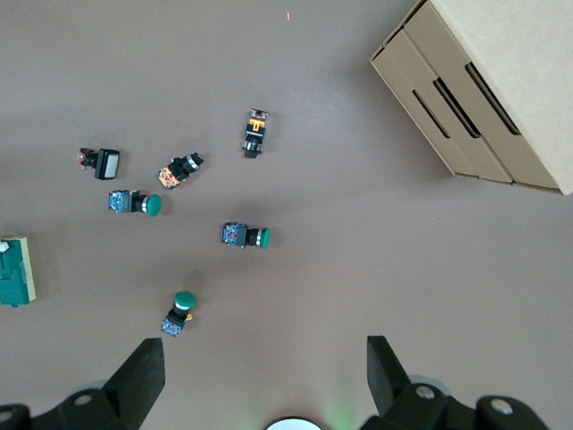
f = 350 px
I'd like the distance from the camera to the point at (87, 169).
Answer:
Around 60.1 centimetres.
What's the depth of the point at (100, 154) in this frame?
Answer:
Approximately 56.4 centimetres.
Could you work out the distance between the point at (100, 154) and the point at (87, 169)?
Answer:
I get 6.1 centimetres.
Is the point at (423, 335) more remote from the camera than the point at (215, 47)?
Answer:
yes
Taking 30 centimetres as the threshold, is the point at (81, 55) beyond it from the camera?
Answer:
yes
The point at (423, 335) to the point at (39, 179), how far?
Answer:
My estimate is 75.7 centimetres.
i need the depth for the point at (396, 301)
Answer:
Close to 64.4 centimetres.
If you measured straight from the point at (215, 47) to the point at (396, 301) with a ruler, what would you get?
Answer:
Around 54.5 centimetres, point to point.
